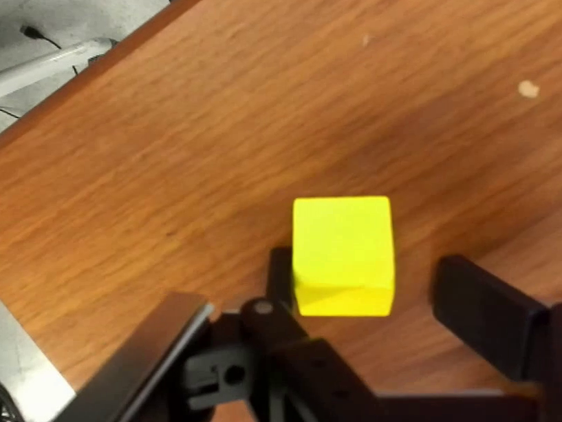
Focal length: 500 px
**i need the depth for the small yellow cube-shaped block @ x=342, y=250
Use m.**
The small yellow cube-shaped block @ x=342, y=250 sits about 0.147 m away.

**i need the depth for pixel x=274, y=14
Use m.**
Pixel x=274, y=14 sits about 0.145 m away.

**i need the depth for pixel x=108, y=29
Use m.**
Pixel x=108, y=29 sits about 0.884 m away.

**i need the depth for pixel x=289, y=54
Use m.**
Pixel x=289, y=54 sits about 0.148 m away.

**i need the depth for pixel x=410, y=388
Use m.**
Pixel x=410, y=388 sits about 0.172 m away.

